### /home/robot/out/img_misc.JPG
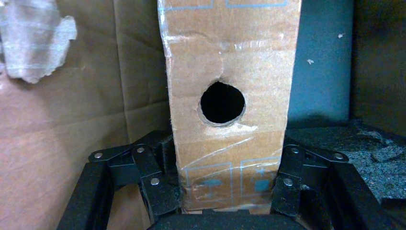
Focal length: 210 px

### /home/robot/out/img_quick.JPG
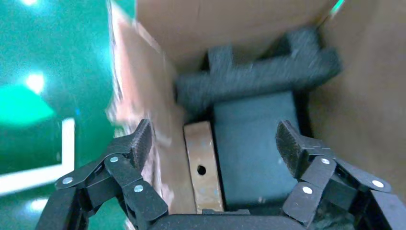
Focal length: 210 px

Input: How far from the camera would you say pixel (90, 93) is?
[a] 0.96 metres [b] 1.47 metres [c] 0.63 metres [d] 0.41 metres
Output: d
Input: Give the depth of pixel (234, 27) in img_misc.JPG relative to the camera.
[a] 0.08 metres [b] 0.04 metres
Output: a
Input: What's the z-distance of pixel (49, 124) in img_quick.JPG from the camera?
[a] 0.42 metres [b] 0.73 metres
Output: a
